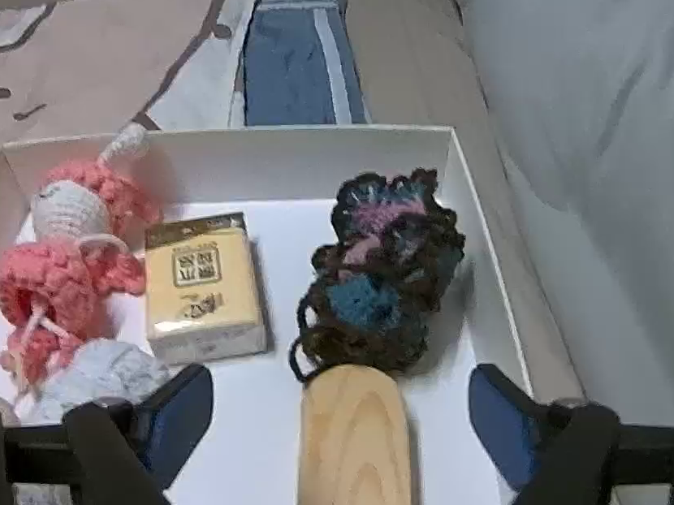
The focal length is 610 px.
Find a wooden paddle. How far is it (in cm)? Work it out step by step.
Location: (357, 466)
Edge pixels: (300, 451), (410, 451)
Span in the image = 410 - 300 = 110 px
Actual span: about 4.3 cm
Depth = focal length * actual span / span in the image = 610 * 4.3 / 110 = 23.8 cm
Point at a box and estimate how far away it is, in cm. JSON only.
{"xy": [281, 177], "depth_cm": 34.6}
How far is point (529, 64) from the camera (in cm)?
37.5
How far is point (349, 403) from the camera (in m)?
0.241
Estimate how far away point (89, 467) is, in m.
0.069
